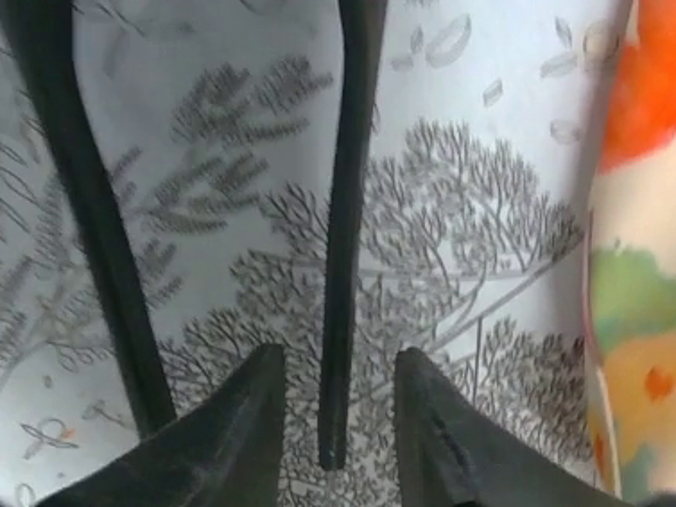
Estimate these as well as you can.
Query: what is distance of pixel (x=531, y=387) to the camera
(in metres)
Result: 0.186 metres
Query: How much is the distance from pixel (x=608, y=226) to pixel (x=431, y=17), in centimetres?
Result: 5.5 centimetres
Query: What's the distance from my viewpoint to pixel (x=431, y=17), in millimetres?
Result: 156 millimetres
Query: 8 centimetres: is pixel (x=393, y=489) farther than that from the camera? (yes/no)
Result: yes
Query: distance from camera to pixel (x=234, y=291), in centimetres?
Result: 17.1 centimetres
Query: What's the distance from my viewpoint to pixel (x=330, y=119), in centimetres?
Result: 16.1 centimetres
